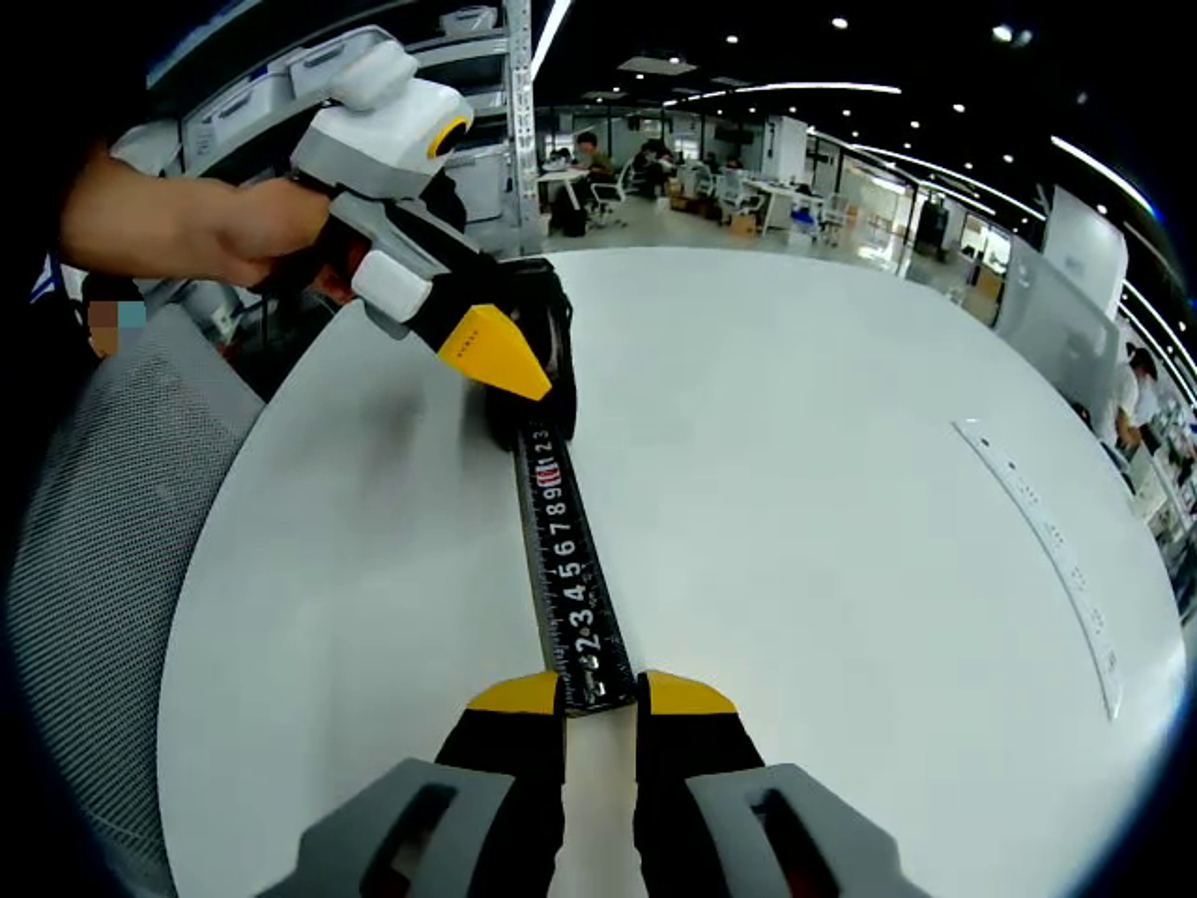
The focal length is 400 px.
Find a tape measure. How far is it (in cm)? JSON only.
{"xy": [575, 612], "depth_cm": 12.5}
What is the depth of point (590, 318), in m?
0.31
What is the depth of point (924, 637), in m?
0.12
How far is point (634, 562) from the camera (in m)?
0.16
